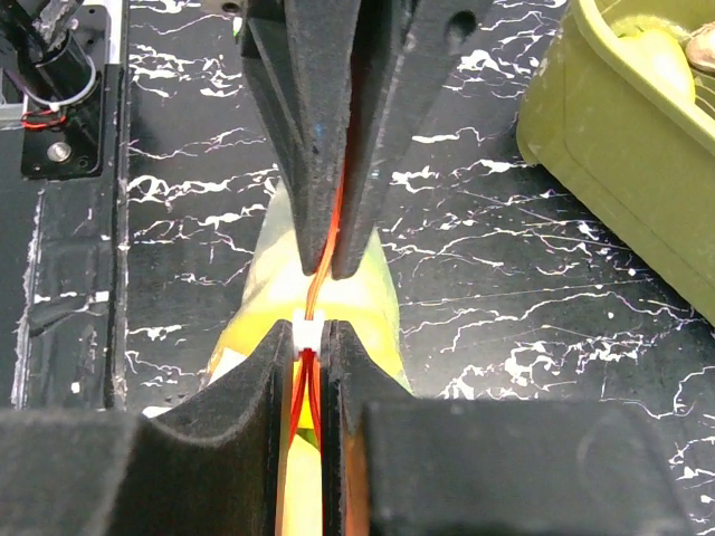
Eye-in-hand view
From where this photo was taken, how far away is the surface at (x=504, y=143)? Around 480mm.
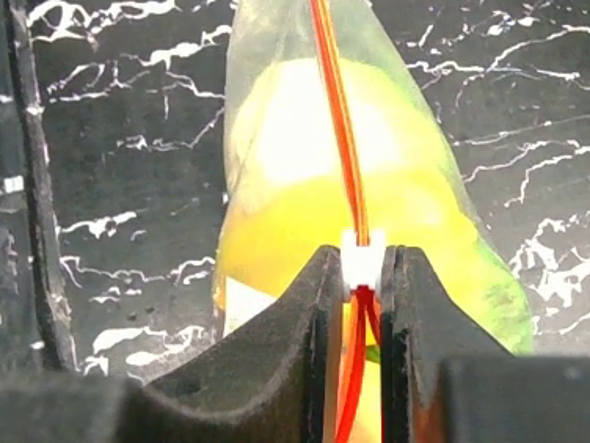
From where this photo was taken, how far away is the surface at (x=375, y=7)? Around 425mm.
